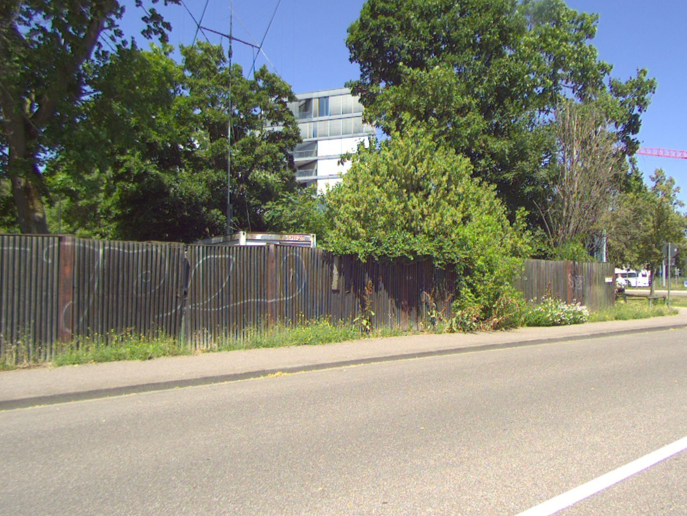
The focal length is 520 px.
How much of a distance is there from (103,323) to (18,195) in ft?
31.7

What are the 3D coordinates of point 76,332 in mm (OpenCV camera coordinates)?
(-4564, 1231, 8695)

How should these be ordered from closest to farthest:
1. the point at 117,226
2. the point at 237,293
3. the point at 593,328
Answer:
the point at 237,293 → the point at 593,328 → the point at 117,226

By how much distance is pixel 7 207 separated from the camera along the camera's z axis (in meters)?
19.5

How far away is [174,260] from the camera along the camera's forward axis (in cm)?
962

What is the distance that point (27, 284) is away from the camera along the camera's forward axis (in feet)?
27.3

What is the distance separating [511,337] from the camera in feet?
39.7

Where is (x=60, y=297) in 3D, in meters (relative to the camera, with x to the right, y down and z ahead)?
(-4.73, 0.64, 8.54)

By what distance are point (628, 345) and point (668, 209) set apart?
28658 millimetres

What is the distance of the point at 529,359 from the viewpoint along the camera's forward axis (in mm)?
9370

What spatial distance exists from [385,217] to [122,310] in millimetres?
9591

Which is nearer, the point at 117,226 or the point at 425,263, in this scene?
the point at 425,263

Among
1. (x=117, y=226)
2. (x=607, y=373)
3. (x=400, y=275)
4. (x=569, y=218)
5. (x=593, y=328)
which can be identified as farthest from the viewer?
(x=117, y=226)

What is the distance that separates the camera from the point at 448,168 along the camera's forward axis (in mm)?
17558

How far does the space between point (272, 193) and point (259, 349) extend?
84.5 feet

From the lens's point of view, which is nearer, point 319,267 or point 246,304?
point 246,304

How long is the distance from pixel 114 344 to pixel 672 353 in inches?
414

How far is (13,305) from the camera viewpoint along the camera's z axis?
26.9ft

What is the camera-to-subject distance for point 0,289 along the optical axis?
8077 mm

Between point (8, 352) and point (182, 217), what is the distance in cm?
2389

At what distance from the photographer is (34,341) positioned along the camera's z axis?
8316 mm

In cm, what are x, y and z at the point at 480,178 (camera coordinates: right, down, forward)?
(474, -265, 1795)

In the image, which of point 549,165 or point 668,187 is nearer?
point 549,165
